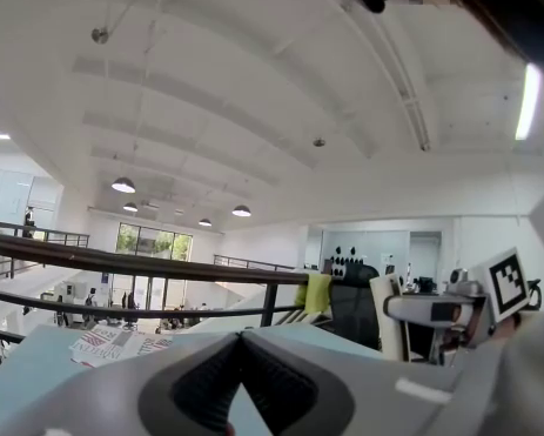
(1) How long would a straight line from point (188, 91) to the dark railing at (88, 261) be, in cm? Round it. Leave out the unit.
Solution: 321
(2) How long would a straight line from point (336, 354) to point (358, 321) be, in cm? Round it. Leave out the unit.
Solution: 137
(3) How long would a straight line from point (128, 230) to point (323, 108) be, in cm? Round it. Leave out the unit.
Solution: 638
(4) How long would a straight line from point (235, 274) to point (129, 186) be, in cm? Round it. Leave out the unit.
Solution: 335
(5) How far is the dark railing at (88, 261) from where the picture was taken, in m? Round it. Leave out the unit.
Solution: 0.39
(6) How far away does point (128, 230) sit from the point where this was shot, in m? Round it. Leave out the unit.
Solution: 4.73
